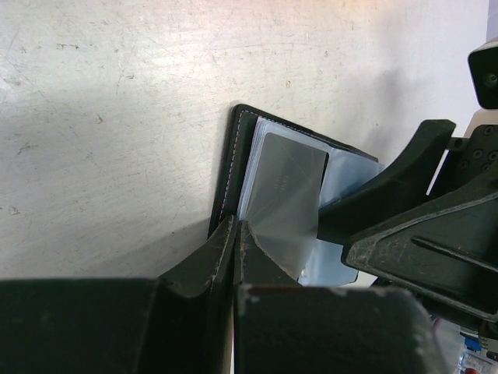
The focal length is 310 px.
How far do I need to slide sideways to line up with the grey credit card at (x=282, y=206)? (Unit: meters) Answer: For the grey credit card at (x=282, y=206): 0.024 meters right.
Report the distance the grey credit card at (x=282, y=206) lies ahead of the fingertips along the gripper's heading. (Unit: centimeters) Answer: 2.0 centimeters or so.
